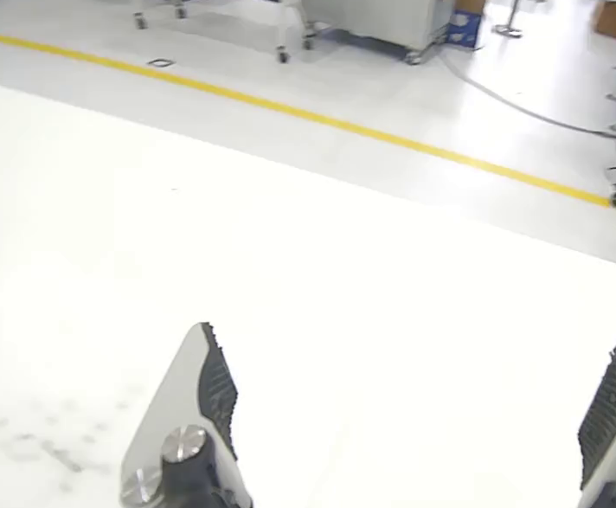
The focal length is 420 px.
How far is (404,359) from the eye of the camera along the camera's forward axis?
0.31 meters

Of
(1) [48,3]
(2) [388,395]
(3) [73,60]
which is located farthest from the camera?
(1) [48,3]

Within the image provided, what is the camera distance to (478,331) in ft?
1.05

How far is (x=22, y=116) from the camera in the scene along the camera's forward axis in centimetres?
59.6

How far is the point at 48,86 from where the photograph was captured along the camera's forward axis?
2.23 meters

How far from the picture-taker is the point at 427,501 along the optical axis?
232mm

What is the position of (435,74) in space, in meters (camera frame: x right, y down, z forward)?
(0.791, -1.098, 2.549)

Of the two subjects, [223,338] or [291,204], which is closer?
[223,338]

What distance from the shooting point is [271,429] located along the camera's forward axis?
0.28 meters

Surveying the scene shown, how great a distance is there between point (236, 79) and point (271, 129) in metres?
0.52

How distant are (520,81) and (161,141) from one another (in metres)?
2.67

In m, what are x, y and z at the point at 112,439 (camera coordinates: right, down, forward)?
(-0.123, 0.117, 0.280)

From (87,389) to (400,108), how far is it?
2183mm

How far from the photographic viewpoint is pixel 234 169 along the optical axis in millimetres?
505

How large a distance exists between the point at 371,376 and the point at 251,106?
205.3 centimetres

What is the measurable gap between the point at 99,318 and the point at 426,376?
0.843 feet

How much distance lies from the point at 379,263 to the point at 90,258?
0.837ft

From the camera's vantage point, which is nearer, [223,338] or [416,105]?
[223,338]

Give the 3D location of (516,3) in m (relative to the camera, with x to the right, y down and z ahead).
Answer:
(1.814, -2.198, 3.521)

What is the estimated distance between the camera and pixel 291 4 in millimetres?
2665

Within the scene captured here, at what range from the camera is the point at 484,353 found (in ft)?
1.00

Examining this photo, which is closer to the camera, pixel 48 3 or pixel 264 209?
pixel 264 209

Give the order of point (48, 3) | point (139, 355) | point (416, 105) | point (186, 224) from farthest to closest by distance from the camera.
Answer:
1. point (48, 3)
2. point (416, 105)
3. point (186, 224)
4. point (139, 355)
